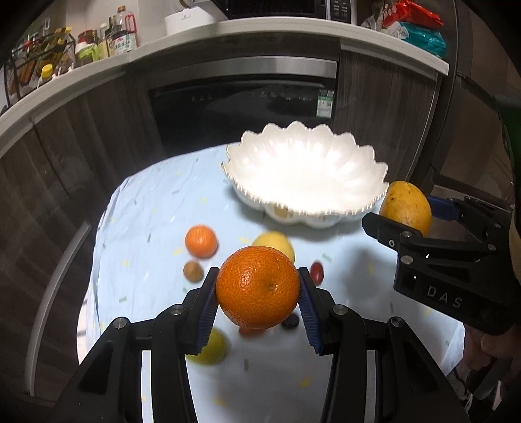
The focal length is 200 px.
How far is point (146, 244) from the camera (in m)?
0.283
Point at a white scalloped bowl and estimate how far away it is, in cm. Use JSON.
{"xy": [297, 173], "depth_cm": 37.8}
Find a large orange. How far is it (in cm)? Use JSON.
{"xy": [257, 285], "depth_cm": 9.0}
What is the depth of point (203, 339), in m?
0.067
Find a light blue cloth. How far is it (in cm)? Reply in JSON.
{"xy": [142, 254], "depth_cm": 26.9}
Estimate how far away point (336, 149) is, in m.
0.384
